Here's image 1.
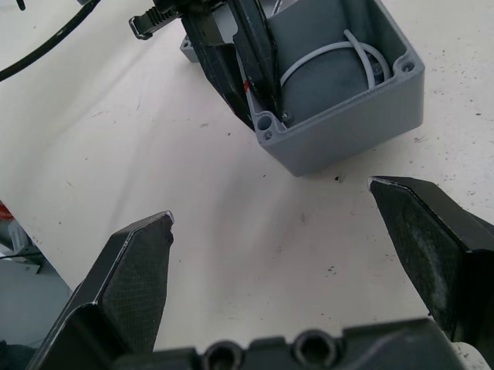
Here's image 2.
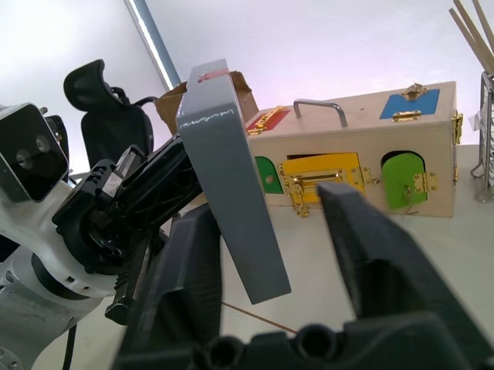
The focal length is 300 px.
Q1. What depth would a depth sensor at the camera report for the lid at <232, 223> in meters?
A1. 0.092

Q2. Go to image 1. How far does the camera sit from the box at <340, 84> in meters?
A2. 0.158

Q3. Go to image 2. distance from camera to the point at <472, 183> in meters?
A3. 0.436

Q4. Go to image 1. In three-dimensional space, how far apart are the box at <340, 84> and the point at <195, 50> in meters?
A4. 0.076

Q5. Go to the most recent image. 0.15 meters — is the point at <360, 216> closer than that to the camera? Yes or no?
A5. Yes.

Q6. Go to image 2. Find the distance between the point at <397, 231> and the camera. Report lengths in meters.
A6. 0.076

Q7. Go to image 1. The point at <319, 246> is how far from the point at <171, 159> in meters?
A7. 0.112

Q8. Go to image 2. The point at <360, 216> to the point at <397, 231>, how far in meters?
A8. 0.010

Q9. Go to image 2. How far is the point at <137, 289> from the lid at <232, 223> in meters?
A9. 0.061

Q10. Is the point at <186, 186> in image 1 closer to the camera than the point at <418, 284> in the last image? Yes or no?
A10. No.

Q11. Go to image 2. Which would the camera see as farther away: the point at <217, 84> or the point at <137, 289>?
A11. point at <137, 289>

